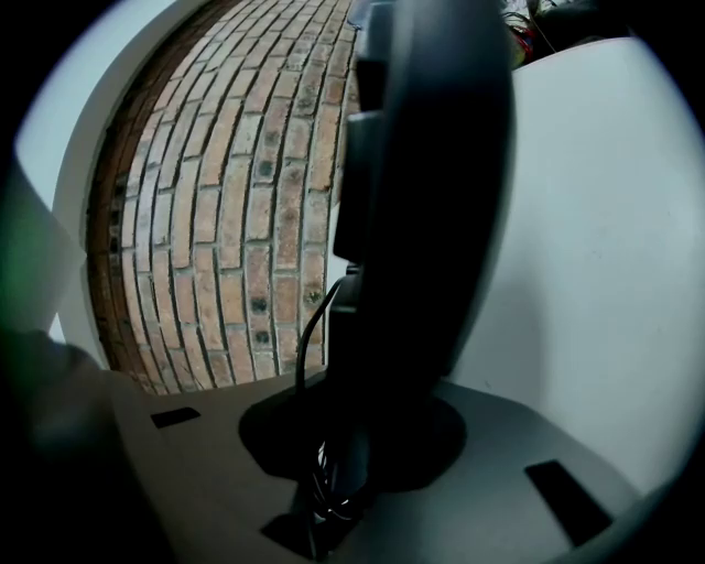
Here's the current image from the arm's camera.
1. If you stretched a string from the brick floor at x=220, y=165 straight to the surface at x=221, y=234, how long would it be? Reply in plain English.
6.0 inches
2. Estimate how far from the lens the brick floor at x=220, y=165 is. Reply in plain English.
10.2 inches, roughly.
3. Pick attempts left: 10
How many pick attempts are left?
10 pick attempts
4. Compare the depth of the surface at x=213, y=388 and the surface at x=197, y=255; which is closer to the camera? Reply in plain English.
The surface at x=197, y=255, by the look of it.
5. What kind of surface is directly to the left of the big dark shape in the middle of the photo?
A brick surface is to the left of the dark shape.
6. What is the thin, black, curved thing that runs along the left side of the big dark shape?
It is a black cable.
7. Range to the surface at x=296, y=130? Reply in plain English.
Its depth is about 11.6 inches.
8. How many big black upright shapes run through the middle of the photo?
One
